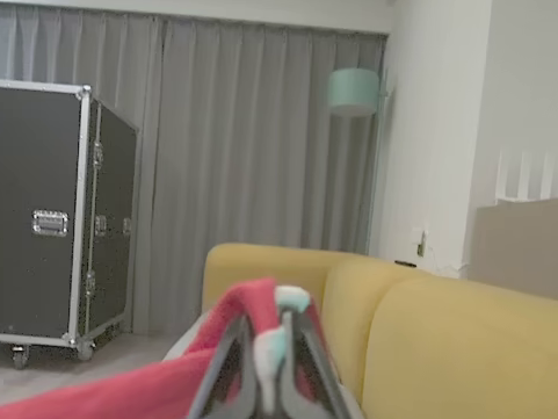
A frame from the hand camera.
> Depth estimate for point x=231, y=71, please. (in meters)
Estimated at 3.73 m.
> distance camera point x=446, y=41
(in meters)
2.35 m.
> Checking: how far is point x=356, y=88 from my camera right now (meters)?
About 3.17 m from the camera.
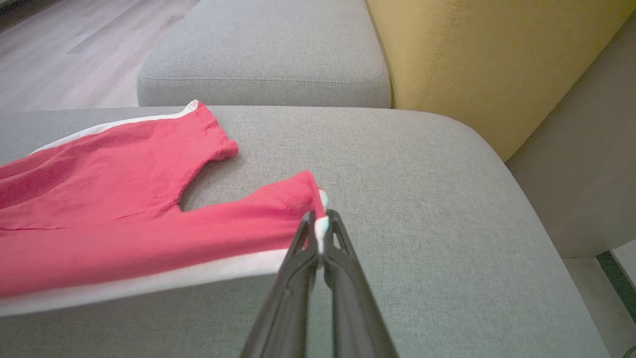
> Depth estimate for point x=61, y=196, please. (in meters)
Estimated at 0.23 m.
> distance camera point x=386, y=25
(in meters)
0.61 m.
> Checking: how far is point x=153, y=117 from my camera right now (meters)?
About 0.32 m from the camera.
